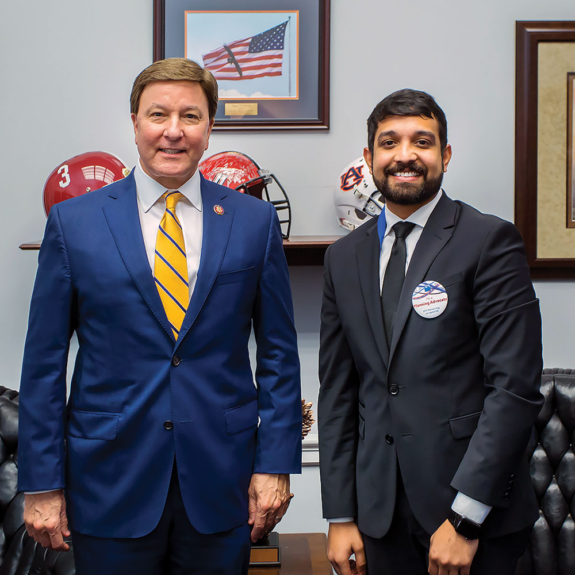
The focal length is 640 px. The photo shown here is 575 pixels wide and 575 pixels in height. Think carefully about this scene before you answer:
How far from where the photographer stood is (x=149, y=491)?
4.26 feet

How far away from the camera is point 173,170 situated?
135 centimetres

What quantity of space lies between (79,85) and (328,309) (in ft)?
5.23

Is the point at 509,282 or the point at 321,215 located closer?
the point at 509,282

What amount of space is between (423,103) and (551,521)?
1.38m

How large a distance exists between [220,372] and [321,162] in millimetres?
1416

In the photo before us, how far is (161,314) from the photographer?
1.30 m

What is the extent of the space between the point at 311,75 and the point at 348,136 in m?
0.28

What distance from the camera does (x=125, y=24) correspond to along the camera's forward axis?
2516mm

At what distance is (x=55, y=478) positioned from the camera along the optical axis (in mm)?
1295

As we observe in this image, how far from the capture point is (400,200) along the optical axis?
1412 mm

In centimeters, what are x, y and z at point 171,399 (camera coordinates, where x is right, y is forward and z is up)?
(-24, 131, -23)

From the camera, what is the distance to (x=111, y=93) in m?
2.53

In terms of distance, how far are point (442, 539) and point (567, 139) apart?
1.85 metres

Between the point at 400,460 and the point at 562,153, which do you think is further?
the point at 562,153

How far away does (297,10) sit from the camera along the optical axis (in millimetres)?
2498

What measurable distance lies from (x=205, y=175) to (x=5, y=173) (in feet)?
2.86

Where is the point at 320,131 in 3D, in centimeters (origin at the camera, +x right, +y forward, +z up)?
(13, 254, 61)

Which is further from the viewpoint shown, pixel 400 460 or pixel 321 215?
pixel 321 215

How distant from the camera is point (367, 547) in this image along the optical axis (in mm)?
1401

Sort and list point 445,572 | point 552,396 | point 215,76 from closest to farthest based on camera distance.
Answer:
1. point 445,572
2. point 552,396
3. point 215,76

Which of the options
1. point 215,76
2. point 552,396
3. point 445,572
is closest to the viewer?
point 445,572

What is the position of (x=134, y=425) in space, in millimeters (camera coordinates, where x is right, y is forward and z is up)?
(-309, 1306, -280)
